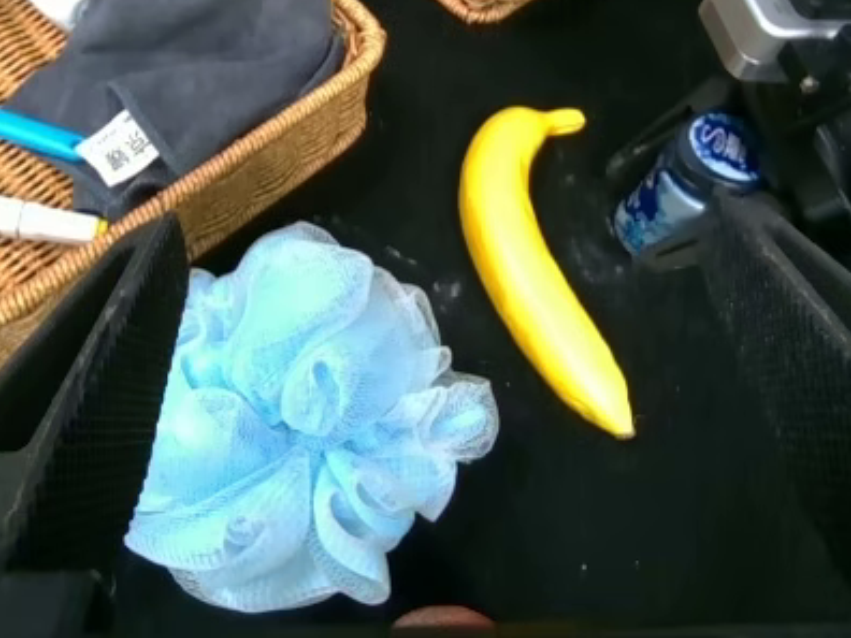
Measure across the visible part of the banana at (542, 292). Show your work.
Physical size ≈ 15.5 cm
Edge pixels: (512, 108), (559, 396)
Size in pixels = √((559 - 512)² + (396 - 108)²) = 292 px
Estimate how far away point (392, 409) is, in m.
0.239
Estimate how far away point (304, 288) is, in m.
0.229
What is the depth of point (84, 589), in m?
0.062
